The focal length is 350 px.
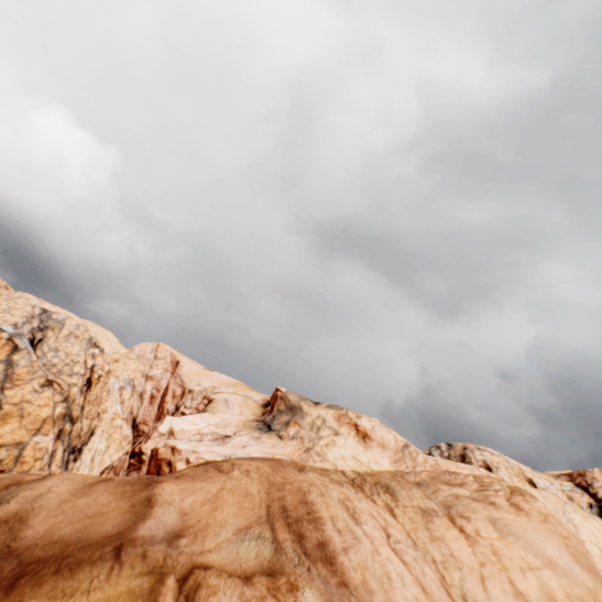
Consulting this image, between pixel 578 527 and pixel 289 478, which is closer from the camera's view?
pixel 289 478

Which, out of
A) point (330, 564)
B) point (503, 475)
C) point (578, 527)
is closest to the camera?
point (330, 564)

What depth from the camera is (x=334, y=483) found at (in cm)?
845

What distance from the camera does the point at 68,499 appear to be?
15.1 ft

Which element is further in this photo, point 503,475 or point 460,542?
point 503,475

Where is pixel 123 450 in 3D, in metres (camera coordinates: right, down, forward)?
(-20.63, 17.53, 39.18)

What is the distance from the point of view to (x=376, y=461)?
1352 inches

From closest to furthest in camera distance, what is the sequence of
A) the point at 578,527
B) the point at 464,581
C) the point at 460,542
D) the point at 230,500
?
the point at 230,500, the point at 464,581, the point at 460,542, the point at 578,527

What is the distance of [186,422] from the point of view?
33846 mm

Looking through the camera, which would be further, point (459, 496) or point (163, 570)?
point (459, 496)

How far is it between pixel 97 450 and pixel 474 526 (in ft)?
128

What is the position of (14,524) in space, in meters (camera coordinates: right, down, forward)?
(-3.44, 2.70, 3.96)

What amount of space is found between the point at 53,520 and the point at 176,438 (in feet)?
101

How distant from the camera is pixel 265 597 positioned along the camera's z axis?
4.33 metres

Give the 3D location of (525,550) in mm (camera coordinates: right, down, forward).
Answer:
(4492, 5063, 7202)

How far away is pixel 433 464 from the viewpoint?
34994 millimetres

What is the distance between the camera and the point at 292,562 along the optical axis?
4999mm

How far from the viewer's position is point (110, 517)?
170 inches

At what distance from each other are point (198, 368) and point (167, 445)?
21.6m

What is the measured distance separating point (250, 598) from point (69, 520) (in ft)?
8.11

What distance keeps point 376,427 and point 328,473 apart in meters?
29.0

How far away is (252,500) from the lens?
237 inches

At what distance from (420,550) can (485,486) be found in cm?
421
